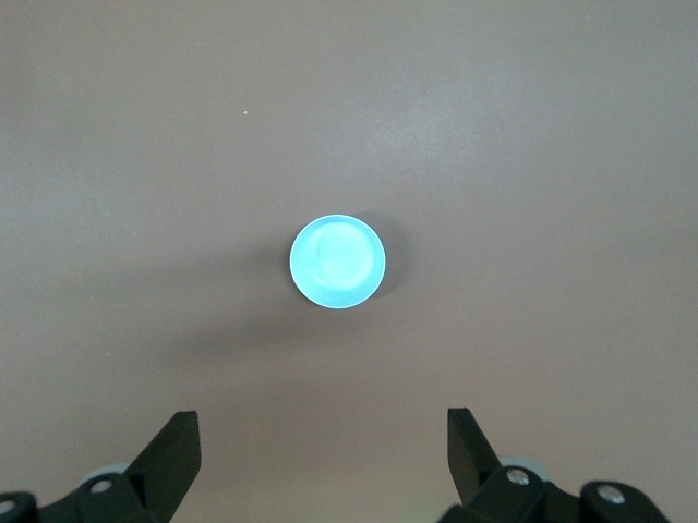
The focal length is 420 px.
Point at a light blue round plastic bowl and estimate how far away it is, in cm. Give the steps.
Position in the image: (338, 255)
Edge pixels: (290, 262), (385, 262)
Apparent size = 385 - 290 = 95 px
Real size ≈ 12.6 cm
Depth = focal length * real size / apparent size = 420 * 12.6 / 95 = 55.7 cm
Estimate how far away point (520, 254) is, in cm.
57.1
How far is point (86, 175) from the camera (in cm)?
55.8
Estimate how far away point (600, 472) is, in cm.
63.0
